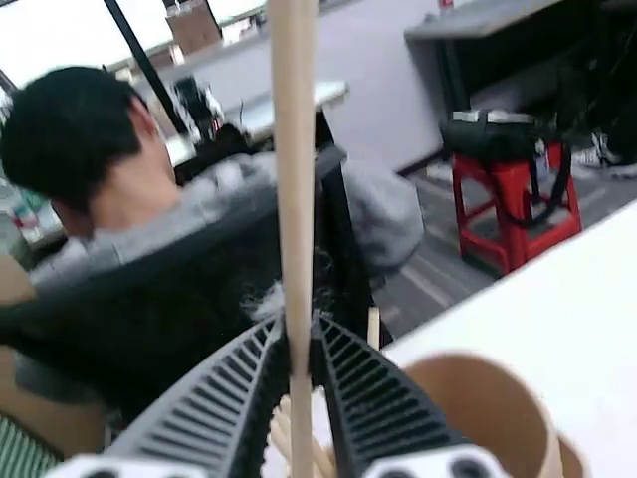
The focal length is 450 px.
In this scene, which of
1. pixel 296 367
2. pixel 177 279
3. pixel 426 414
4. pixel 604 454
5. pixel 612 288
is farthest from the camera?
pixel 177 279

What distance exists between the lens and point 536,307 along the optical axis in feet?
1.39

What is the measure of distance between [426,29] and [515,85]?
1.793 feet

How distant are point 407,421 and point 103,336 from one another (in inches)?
21.74

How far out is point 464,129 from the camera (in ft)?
4.50

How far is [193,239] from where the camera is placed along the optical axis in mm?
501

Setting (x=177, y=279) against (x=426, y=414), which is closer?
(x=426, y=414)

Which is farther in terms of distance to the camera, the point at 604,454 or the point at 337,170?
the point at 337,170

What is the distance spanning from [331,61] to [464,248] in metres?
1.05

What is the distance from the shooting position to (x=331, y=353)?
4.53 inches

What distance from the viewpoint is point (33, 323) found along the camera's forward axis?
0.52 meters

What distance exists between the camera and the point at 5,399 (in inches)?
36.62

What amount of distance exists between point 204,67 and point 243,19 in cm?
29.7

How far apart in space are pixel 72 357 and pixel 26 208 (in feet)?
3.63

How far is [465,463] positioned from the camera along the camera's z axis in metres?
0.07

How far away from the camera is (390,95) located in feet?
7.25

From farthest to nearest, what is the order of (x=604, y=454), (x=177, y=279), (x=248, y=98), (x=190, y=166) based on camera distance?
(x=248, y=98)
(x=190, y=166)
(x=177, y=279)
(x=604, y=454)

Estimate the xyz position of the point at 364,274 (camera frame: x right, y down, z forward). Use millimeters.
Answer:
(69, 52, 693)

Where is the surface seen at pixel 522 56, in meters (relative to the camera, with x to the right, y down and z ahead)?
(0.956, -0.872, 2.135)

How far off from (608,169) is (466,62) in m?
0.77

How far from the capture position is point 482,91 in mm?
2167

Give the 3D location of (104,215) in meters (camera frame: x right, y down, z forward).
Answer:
(-0.274, -0.032, 0.572)

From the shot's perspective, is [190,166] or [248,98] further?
[248,98]
